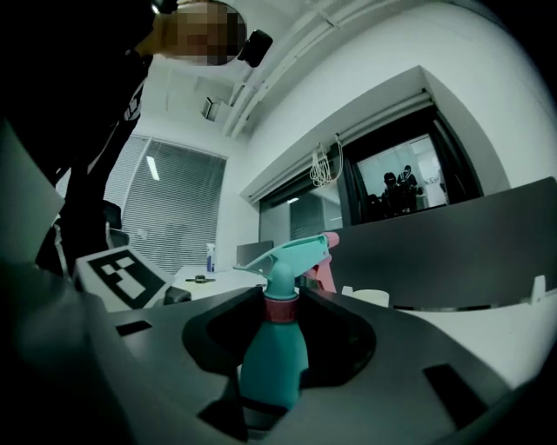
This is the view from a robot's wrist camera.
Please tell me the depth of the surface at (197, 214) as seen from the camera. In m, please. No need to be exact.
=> 1.54 m.
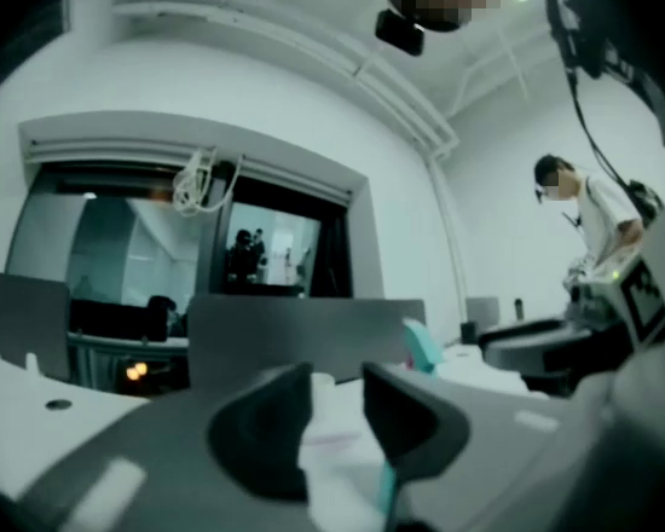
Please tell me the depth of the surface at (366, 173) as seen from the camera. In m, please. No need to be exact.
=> 1.06 m.
